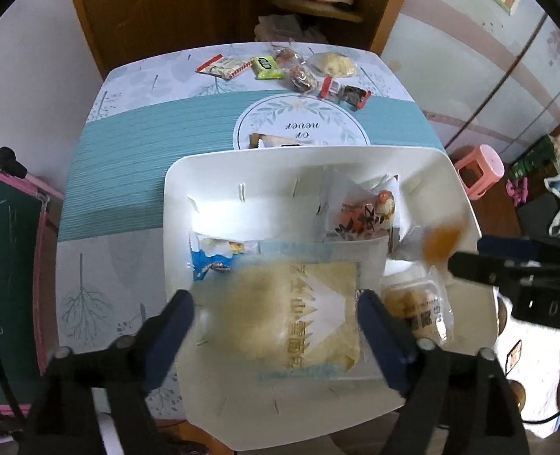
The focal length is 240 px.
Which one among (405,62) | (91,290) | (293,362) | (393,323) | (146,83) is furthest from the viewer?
(405,62)

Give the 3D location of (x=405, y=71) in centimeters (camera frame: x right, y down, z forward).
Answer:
(47.3, -58.1, 67.3)

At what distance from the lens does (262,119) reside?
13.11 inches

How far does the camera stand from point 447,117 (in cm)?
91.1

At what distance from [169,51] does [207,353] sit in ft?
4.76

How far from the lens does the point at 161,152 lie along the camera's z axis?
29.7 cm

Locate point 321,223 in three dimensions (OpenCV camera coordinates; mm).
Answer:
(44, -4, 252)

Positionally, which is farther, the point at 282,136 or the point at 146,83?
the point at 146,83

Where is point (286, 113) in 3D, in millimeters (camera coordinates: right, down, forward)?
(11, -176, 343)

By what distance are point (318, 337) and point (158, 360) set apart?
0.538 ft

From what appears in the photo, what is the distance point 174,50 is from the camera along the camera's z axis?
0.98 metres

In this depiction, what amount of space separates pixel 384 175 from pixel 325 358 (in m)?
0.21

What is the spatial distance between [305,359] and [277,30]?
44.11 inches

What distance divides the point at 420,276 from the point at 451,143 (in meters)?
1.33

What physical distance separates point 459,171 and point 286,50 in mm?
1436

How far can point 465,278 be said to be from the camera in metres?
0.12

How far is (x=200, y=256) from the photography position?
22.4cm

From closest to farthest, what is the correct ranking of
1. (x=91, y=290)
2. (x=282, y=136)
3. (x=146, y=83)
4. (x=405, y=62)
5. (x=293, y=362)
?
(x=293, y=362) < (x=91, y=290) < (x=282, y=136) < (x=146, y=83) < (x=405, y=62)

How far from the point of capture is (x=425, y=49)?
0.56 metres

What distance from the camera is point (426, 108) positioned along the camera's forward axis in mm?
867

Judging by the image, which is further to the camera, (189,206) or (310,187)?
(310,187)

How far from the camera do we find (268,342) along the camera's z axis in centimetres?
20.9

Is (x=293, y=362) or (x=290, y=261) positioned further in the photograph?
(x=290, y=261)
